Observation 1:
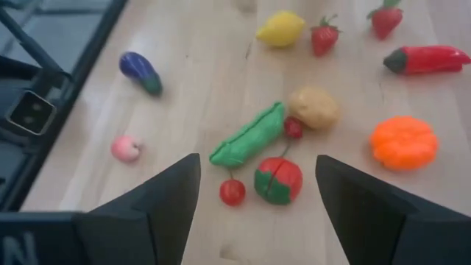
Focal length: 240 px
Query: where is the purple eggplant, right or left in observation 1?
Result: left
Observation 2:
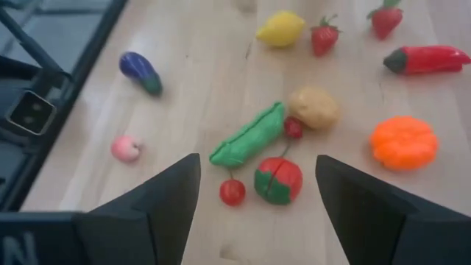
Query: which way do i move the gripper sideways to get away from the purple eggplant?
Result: right
